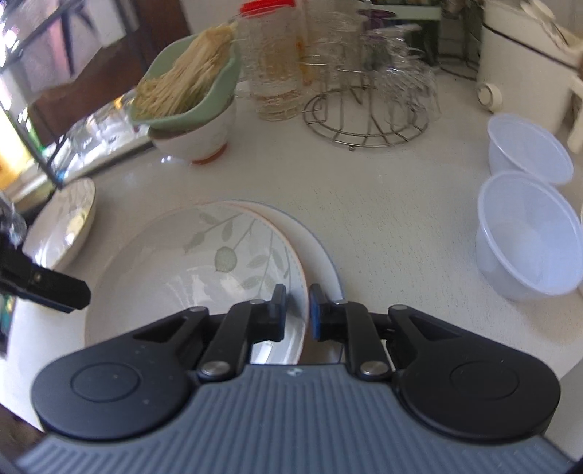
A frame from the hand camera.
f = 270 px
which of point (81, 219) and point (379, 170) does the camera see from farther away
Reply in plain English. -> Of point (81, 219) and point (379, 170), the one with the larger depth is point (81, 219).
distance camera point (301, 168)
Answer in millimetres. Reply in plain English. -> Point (301, 168) lies at roughly 288 mm from the camera.
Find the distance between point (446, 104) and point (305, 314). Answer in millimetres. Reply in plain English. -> Point (446, 104) and point (305, 314) are 381 mm apart.
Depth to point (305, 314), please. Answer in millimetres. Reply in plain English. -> Point (305, 314) sits 128 mm from the camera.
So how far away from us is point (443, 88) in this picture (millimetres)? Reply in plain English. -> The range from the camera to point (443, 88) is 365 mm.
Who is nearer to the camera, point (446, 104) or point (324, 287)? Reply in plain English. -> Comparing how far point (446, 104) and point (324, 287) are from the camera, the nearer is point (324, 287).
